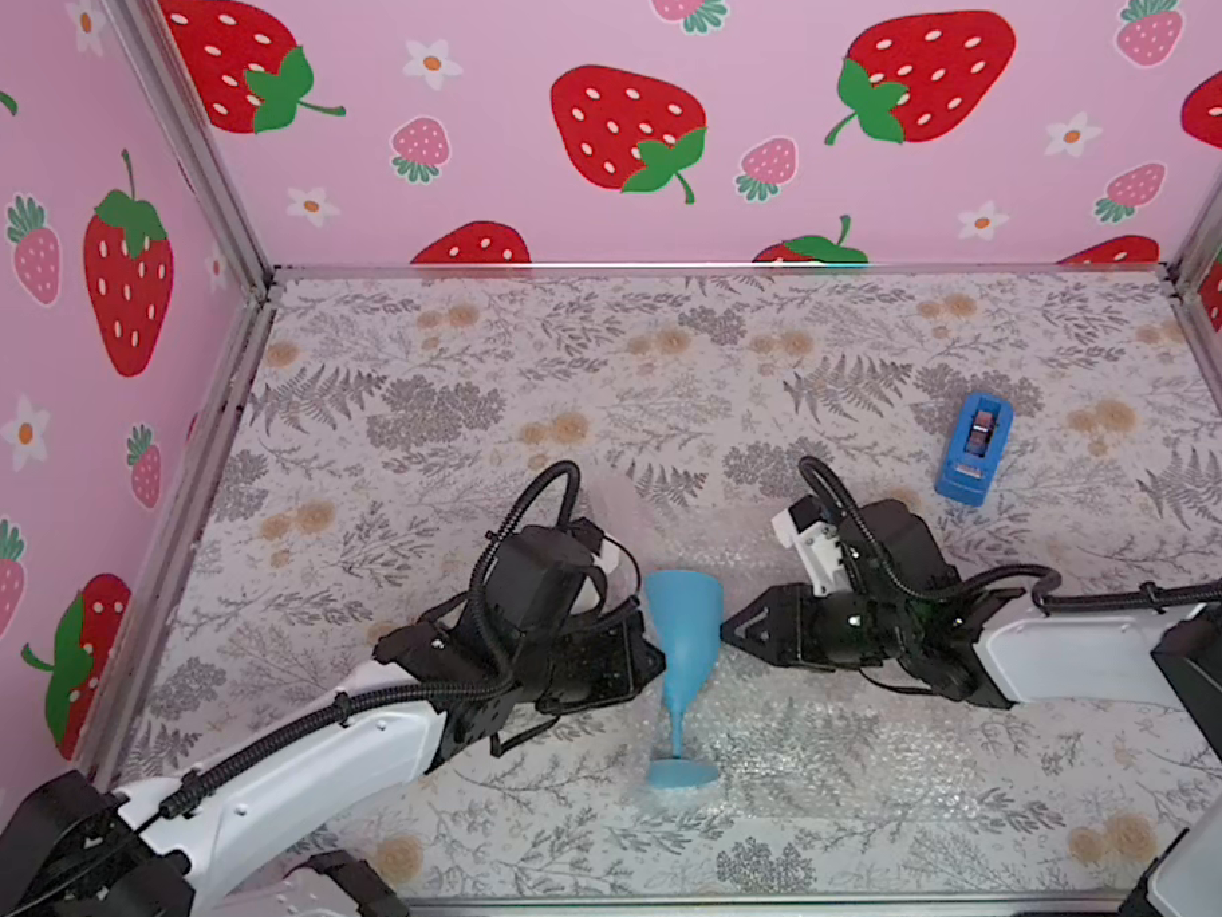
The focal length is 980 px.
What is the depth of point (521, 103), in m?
1.097
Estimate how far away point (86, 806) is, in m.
0.445
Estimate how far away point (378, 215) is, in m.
1.210
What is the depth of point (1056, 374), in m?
1.137
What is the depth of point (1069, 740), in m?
0.873
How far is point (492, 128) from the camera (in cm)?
112.3
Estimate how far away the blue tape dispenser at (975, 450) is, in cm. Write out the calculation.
Physical size ≈ 12.0 cm
Endpoints: (962, 504), (988, 396)
Apparent size = sqrt((988 - 962)^2 + (504 - 396)^2) = 111 px
Distance from the camera = focal length * physical size / apparent size = 980 * 12.0 / 111 = 105.9 cm
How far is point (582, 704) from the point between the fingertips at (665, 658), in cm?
10.0
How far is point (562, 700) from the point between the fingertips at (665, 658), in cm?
13.2
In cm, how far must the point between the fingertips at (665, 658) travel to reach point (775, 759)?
13.5
